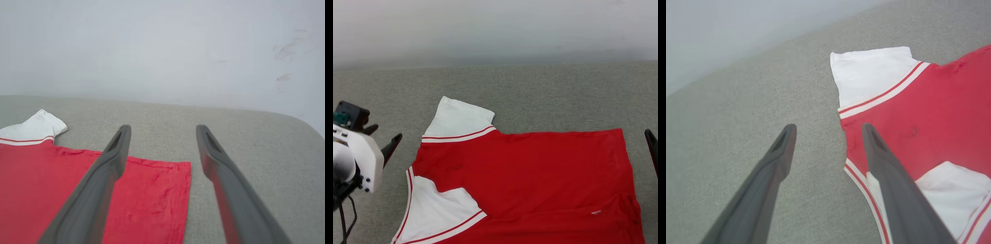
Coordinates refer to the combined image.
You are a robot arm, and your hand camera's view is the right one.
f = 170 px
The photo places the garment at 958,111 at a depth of 22.6 cm.
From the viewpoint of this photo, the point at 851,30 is 34.0 cm away.
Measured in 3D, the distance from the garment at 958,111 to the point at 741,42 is 56.3 cm.
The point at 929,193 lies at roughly 19.0 cm from the camera.
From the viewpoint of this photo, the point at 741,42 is 48.7 cm away.
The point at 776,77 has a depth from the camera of 31.8 cm.
